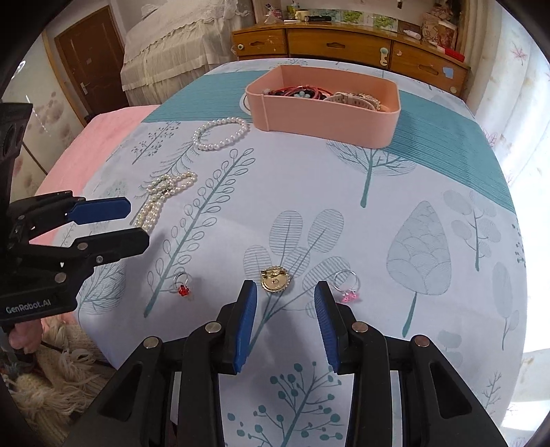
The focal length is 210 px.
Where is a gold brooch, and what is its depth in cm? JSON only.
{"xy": [275, 283], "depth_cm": 13.7}
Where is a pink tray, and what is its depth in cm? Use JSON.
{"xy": [323, 120], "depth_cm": 19.0}
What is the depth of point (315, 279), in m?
0.140
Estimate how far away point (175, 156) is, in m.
0.229
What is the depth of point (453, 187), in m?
0.164
